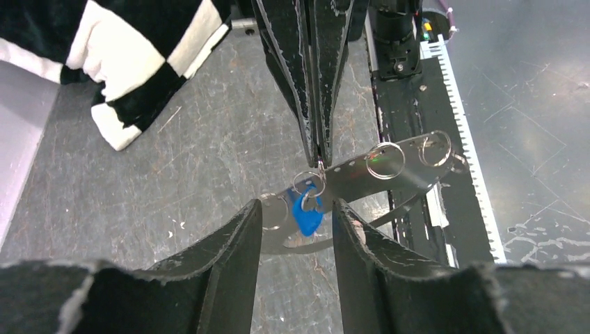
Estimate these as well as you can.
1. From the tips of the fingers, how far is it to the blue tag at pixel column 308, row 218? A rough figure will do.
1 in
